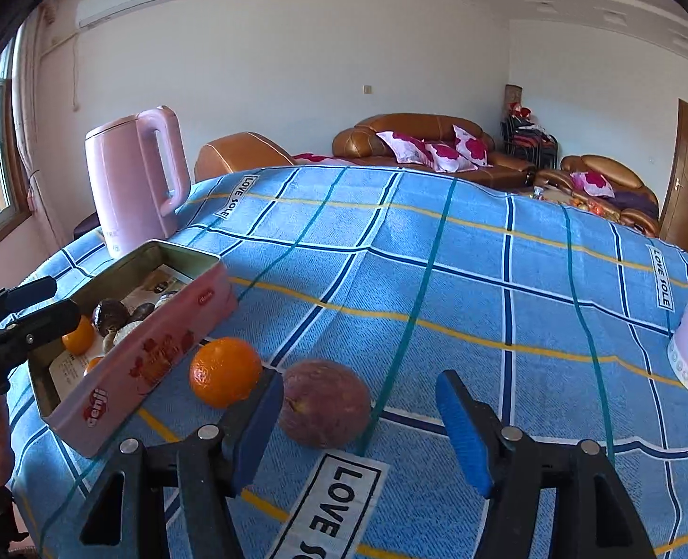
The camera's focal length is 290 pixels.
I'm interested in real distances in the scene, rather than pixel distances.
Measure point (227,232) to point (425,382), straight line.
32.3 centimeters.
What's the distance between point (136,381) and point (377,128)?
260.6 centimeters.
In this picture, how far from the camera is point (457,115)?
293.6 centimeters.
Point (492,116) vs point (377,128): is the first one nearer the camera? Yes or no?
No.
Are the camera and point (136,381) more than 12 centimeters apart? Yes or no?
Yes.
